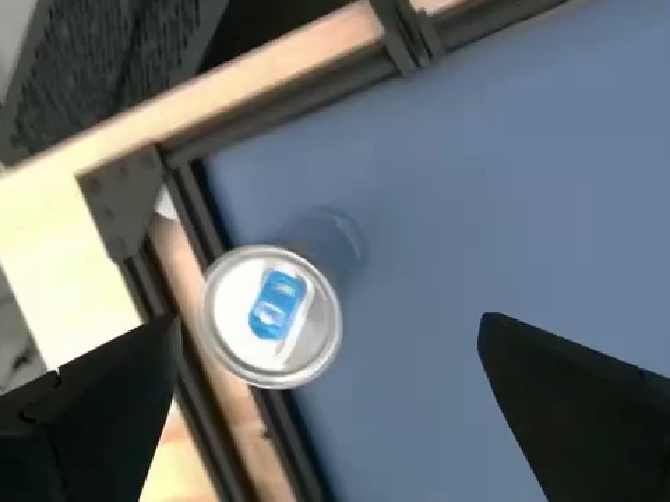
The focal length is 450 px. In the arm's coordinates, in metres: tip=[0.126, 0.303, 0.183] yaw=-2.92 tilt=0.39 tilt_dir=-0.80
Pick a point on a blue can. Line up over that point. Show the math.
Blue can: pixel (272, 313)
Where the gripper would land: (366, 279)
Offset right in the picture ≈ -0.028 m
Offset up in the picture ≈ -0.003 m
Picture right, in the arm's axes = (cos(yaw), sin(yaw)) = (cos(-2.92), sin(-2.92)) = (-0.976, -0.220)
Picture up, in the arm's axes = (-sin(yaw), cos(yaw)) = (0.220, -0.976)
Move = offset right × picture right + offset up × picture up = -0.028 × (-0.976, -0.220) + (-0.003) × (0.220, -0.976) = (0.027, 0.009) m
New position = tip + move = (0.126, 0.303) + (0.027, 0.009) = (0.153, 0.312) m
Distance to move = √(0.027² + 0.009²) = 0.028 m
Already lined up (within 0.02 m)? 0.028 ≥ 0.02, so no
